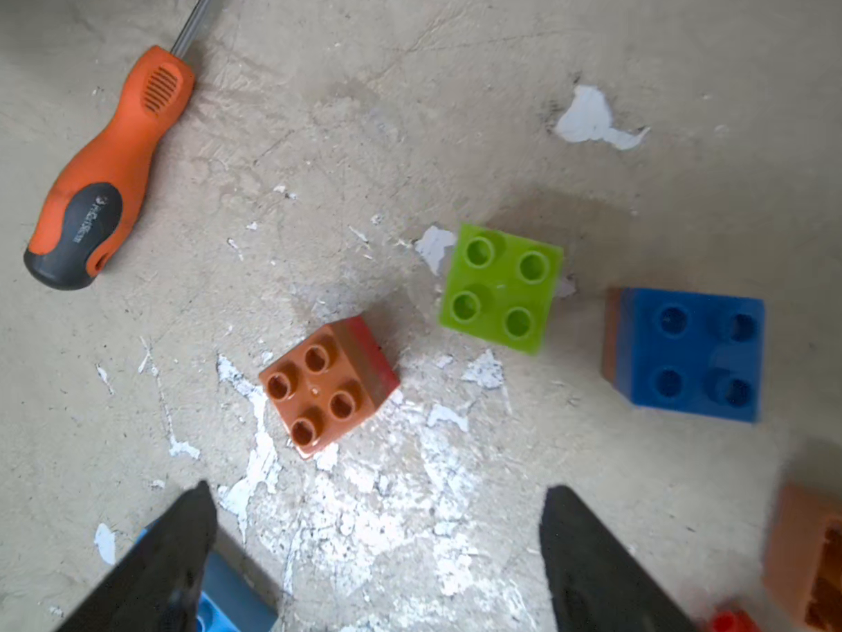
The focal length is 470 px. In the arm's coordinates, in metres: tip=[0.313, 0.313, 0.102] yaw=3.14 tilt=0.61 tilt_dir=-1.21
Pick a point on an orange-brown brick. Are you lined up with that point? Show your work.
Orange-brown brick: pixel (331, 381)
Spot straight below the gripper: (432, 411)
Gap right in the image ≈ -0.029 m
Gap up in the image ≈ 0.016 m
Image right, in the arm's axes = (cos(yaw), sin(yaw)) = (cos(3.14), sin(3.14)) = (-1.000, 0.002)
Image up, in the arm's axes = (-sin(yaw), cos(yaw)) = (-0.002, -1.000)
Move = gap right × image right + gap up × image up = -0.029 × (-1.000, 0.002) + 0.016 × (-0.002, -1.000) = (0.029, -0.016) m
Goal = tip + move = (0.313, 0.313) + (0.029, -0.016) = (0.342, 0.297) m
Distance to move = √(0.029² + (-0.016)²) = 0.033 m
Lined up (within 0.02 m)? 0.033 ≥ 0.02, so no
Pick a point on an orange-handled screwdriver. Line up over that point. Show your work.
Orange-handled screwdriver: pixel (95, 196)
Spot straight below the gripper: (432, 411)
Gap right in the image ≈ -0.137 m
Gap up in the image ≈ 0.081 m
Image right, in the arm's axes = (cos(yaw), sin(yaw)) = (cos(3.14), sin(3.14)) = (-1.000, 0.002)
Image up, in the arm's axes = (-sin(yaw), cos(yaw)) = (-0.002, -1.000)
Move = gap right × image right + gap up × image up = -0.137 × (-1.000, 0.002) + 0.081 × (-0.002, -1.000) = (0.137, -0.081) m
Goal = tip + move = (0.313, 0.313) + (0.137, -0.081) = (0.450, 0.232) m
Distance to move = √(0.137² + (-0.081)²) = 0.159 m
Lined up already (within 0.02 m)? 0.159 ≥ 0.02, so no
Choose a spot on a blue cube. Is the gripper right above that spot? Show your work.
Blue cube: pixel (681, 358)
Spot straight below the gripper: (432, 411)
Gap right in the image ≈ 0.075 m
Gap up in the image ≈ 0.026 m
Image right, in the arm's axes = (cos(yaw), sin(yaw)) = (cos(3.14), sin(3.14)) = (-1.000, 0.002)
Image up, in the arm's axes = (-sin(yaw), cos(yaw)) = (-0.002, -1.000)
Move = gap right × image right + gap up × image up = 0.075 × (-1.000, 0.002) + 0.026 × (-0.002, -1.000) = (-0.075, -0.026) m
Goal = tip + move = (0.313, 0.313) + (-0.075, -0.026) = (0.238, 0.287) m
Distance to move = √((-0.075)² + (-0.026)²) = 0.079 m
Lined up (within 0.02 m)? 0.079 ≥ 0.02, so no
